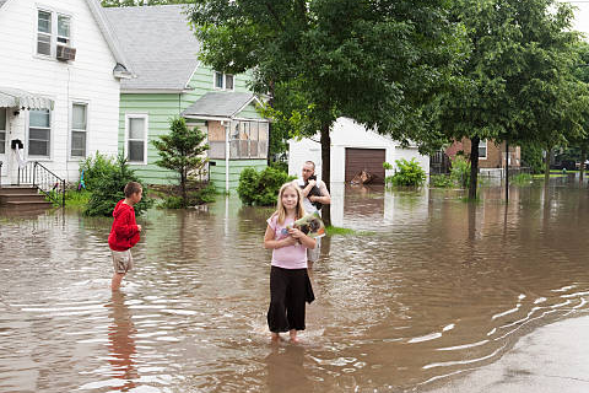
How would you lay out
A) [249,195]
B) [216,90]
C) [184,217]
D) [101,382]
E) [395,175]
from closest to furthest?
[101,382], [184,217], [249,195], [216,90], [395,175]

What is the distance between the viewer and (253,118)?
35.5 meters

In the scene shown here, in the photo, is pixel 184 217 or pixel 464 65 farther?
pixel 464 65

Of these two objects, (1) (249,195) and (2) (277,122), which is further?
(2) (277,122)

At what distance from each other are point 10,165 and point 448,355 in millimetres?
19985

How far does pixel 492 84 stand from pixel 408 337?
2267 centimetres

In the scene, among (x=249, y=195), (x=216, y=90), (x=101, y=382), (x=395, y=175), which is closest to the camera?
(x=101, y=382)

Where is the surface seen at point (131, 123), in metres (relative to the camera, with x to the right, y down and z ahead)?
(-6.74, -3.03, 33.32)

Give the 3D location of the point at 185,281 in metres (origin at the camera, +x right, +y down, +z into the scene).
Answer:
(-1.61, 1.26, 11.87)

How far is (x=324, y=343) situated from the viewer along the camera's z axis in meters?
8.38

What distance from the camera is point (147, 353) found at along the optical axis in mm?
7715

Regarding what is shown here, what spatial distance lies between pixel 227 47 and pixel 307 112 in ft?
8.36

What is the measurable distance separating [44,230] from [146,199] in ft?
15.6

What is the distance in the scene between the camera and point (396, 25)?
660 inches

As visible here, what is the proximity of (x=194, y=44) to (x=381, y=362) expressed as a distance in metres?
28.2

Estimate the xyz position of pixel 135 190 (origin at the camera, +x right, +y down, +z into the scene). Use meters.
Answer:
(-2.06, -0.07, 10.39)

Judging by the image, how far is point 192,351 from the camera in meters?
7.83

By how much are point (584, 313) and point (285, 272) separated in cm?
429

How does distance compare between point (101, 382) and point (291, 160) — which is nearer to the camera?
point (101, 382)

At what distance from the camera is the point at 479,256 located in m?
15.6

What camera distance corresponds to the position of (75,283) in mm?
11362

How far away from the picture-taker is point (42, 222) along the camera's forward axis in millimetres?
19622

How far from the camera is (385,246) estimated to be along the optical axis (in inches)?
667
